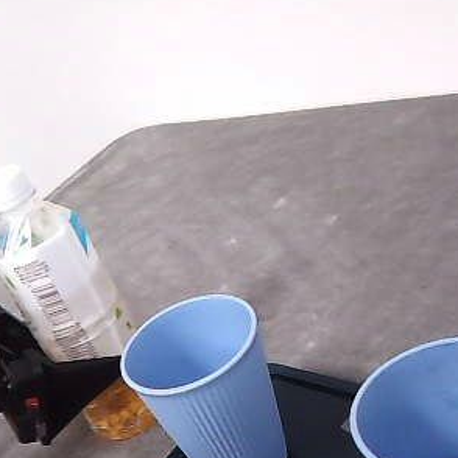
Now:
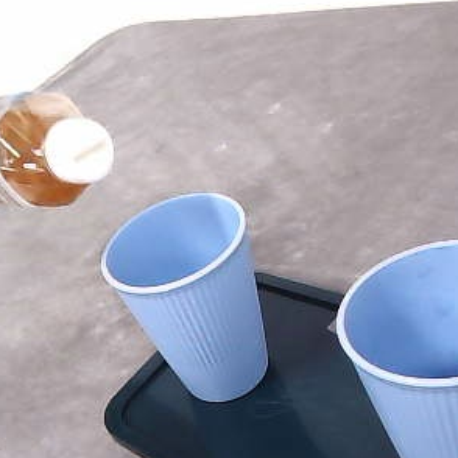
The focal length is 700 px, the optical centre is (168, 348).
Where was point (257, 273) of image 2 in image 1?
[271, 365]
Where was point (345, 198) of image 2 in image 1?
[353, 288]
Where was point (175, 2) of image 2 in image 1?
[181, 106]
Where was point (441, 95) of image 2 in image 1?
[439, 185]
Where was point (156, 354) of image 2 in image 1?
[176, 449]
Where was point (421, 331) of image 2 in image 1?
[434, 423]
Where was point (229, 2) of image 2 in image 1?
[232, 104]
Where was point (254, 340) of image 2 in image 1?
[272, 434]
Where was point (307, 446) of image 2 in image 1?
out of view
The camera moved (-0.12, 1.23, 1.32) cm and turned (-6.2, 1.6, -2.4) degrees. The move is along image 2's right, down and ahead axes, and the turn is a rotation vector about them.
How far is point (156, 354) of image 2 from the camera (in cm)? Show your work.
Match in image 1: (176, 449)
Lens distortion: small
With the camera's turn undone = (176, 449) rotated by (6.2, -1.6, 2.4) degrees = (154, 372)
Parallax in y = 372 − 354 = 18 px
Pixels from centre = 372 − 348 = 24 px
Depth = (focal length × move down − pixels from centre × move ahead) ÷ parallax = (700 × 1.23 − 24 × 1.32) ÷ 18 = (861 − 31.68) ÷ 18 = 829.32 ÷ 18 = 46.1 cm
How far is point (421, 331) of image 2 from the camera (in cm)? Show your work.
Match in image 1: (434, 423)
Lens distortion: small
With the camera's turn undone = (434, 423) rotated by (6.2, -1.6, 2.4) degrees = (408, 357)
Parallax in y = 357 − 331 = 26 px
Pixels from centre = 357 − 348 = 9 px
Depth = (focal length × move down − pixels from centre × move ahead) ÷ parallax = (700 × 1.23 − 9 × 1.32) ÷ 26 = (861 − 11.88) ÷ 26 = 849.12 ÷ 26 = 32.7 cm
